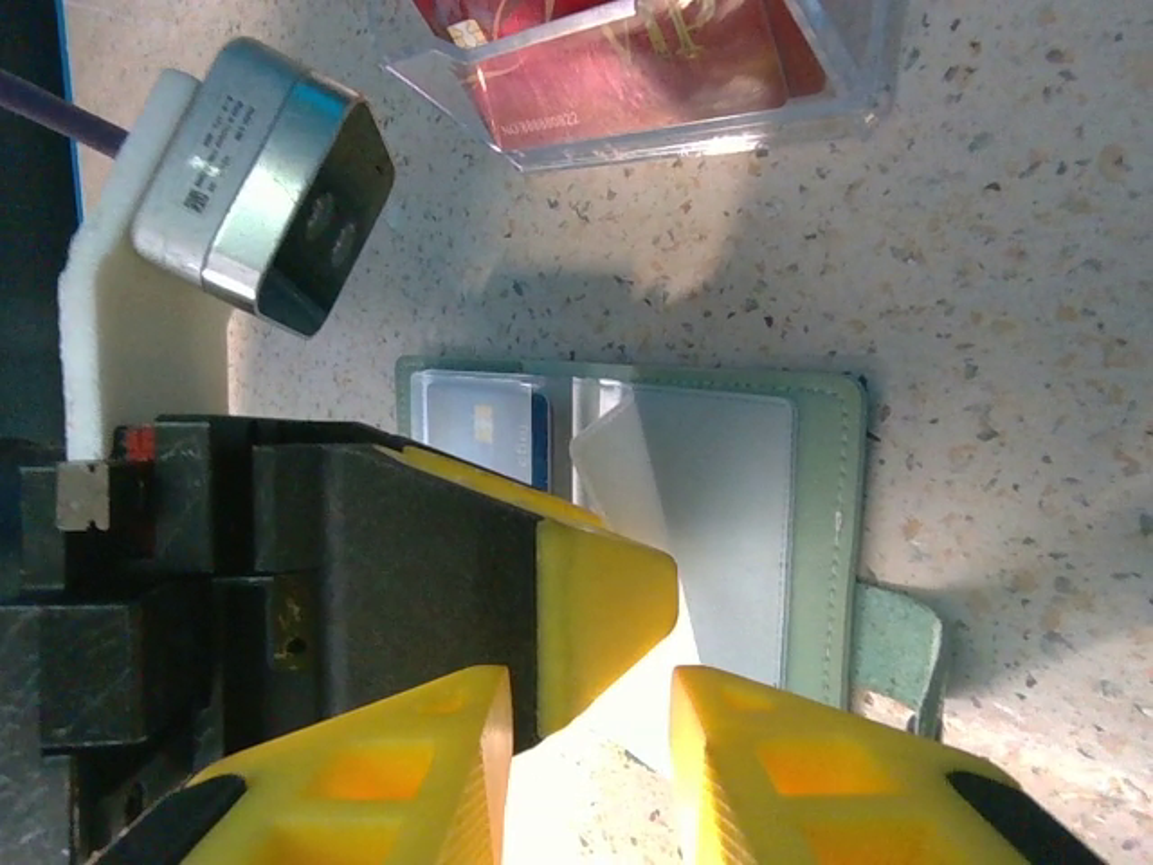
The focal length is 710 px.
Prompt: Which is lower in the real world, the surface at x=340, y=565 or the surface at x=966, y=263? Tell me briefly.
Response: Of the surface at x=340, y=565 and the surface at x=966, y=263, the surface at x=966, y=263 is lower.

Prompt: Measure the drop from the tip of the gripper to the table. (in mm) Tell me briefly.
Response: To bring its tips level with the table, the hand must descend 75 mm.

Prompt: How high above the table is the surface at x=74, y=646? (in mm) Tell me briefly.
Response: The surface at x=74, y=646 is 122 mm above the table.

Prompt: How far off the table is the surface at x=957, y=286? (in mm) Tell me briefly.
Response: The surface at x=957, y=286 is 0 mm above the table.

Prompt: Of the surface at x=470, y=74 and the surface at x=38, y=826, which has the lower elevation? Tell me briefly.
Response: Of the surface at x=470, y=74 and the surface at x=38, y=826, the surface at x=470, y=74 is lower.

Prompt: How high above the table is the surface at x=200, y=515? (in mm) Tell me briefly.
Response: Measured up from the table, the surface at x=200, y=515 is at 103 mm.

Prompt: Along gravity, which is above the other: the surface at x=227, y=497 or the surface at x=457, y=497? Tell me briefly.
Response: Of the surface at x=227, y=497 and the surface at x=457, y=497, the surface at x=227, y=497 is higher.

